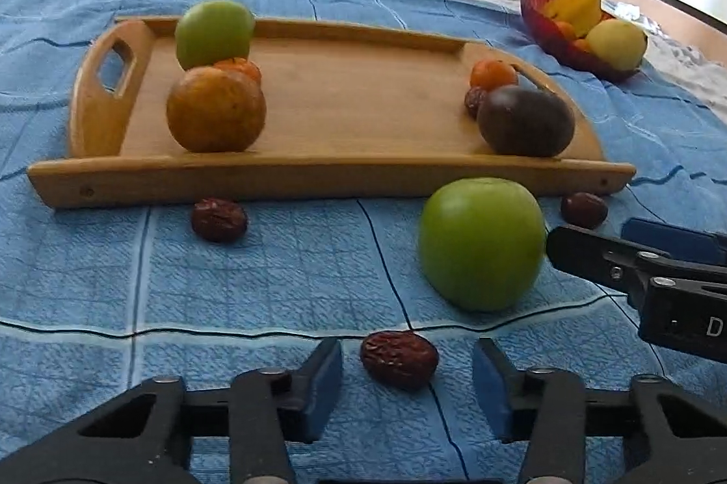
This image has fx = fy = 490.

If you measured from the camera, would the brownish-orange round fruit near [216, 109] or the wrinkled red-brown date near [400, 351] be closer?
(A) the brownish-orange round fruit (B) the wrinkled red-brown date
(B)

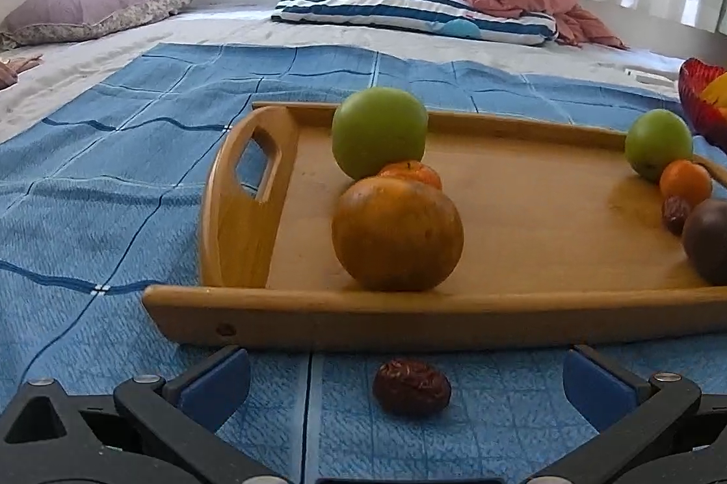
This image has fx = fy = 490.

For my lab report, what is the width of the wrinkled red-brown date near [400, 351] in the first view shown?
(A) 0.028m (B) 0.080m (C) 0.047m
(A)

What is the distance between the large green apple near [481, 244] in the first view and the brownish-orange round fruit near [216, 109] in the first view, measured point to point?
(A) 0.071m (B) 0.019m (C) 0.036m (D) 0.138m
(D)

